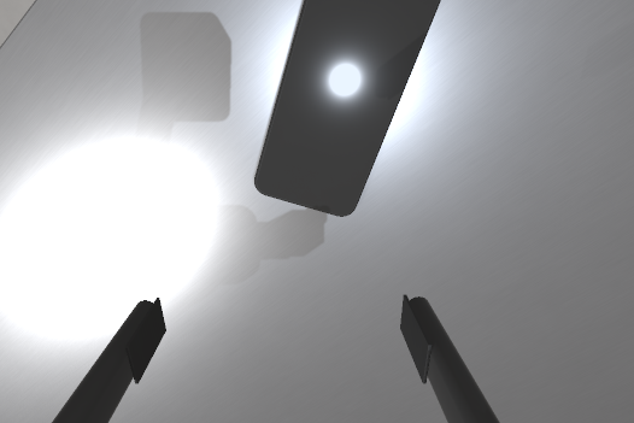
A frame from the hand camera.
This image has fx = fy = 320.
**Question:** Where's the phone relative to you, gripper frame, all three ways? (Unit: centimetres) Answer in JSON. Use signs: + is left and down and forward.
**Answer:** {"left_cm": -3.3, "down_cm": -7.9, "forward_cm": 11.3}

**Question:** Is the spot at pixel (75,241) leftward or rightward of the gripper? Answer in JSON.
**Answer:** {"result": "left"}

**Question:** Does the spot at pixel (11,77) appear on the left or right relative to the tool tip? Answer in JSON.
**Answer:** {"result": "left"}

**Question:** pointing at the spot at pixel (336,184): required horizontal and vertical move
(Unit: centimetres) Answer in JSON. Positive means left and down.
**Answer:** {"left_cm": -3.2, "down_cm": -1.1}

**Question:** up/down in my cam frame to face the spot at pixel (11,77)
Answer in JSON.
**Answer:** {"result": "up"}

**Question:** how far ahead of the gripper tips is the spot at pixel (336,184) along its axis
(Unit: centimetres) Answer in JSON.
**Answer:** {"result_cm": 11.3}

